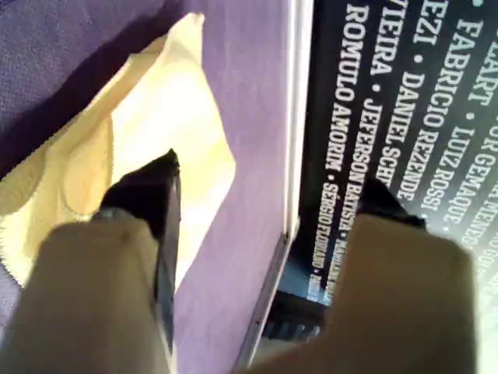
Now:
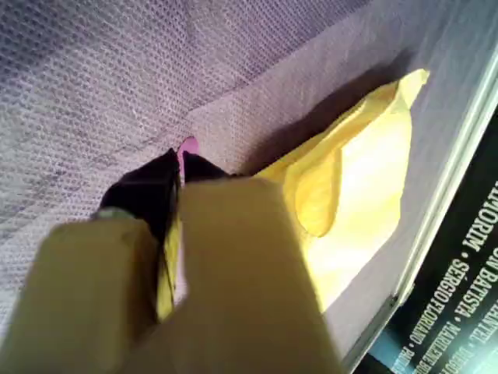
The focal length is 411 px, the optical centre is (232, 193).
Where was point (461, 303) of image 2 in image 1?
[342, 220]
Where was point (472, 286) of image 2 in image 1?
[345, 202]
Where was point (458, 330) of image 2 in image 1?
[347, 244]
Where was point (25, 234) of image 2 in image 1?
out of view
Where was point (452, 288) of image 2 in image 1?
[331, 210]
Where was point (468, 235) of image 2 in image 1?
[328, 159]
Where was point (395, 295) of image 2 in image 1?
[286, 232]
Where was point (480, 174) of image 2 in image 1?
[319, 101]
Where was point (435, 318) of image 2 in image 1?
[326, 240]
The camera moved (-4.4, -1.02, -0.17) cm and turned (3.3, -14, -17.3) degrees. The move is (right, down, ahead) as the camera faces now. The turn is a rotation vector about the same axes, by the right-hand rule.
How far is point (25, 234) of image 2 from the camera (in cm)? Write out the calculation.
In image 1: out of view, so can't triangulate
Estimated depth ≈ 9.5 cm
